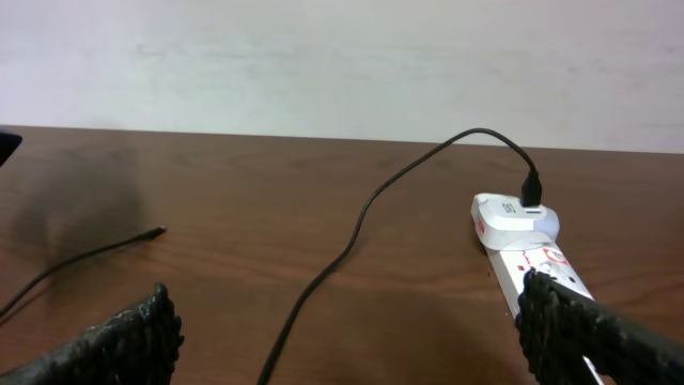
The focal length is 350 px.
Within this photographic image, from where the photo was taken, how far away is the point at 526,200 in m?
0.330

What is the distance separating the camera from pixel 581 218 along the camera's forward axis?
415 mm

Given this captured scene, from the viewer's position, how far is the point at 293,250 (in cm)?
36.7

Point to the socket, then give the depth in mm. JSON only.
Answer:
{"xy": [531, 251], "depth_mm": 320}

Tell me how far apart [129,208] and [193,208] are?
0.083 m

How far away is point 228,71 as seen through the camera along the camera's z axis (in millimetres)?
583

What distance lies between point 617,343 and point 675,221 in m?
0.490

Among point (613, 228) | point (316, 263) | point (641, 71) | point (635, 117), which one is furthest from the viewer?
point (635, 117)

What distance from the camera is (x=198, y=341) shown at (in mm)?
274

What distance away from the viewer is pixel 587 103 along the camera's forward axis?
55.0 centimetres

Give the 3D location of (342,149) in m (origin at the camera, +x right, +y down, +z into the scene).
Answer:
(0.006, -0.070, 0.588)

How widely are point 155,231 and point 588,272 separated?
45.7 centimetres

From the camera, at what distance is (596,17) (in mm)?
491

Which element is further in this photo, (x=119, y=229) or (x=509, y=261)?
(x=119, y=229)

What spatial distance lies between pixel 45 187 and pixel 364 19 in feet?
1.706

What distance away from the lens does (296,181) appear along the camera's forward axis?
1.622 ft

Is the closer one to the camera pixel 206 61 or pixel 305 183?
pixel 305 183

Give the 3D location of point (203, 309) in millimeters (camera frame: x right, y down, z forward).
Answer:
(-118, 103, 301)
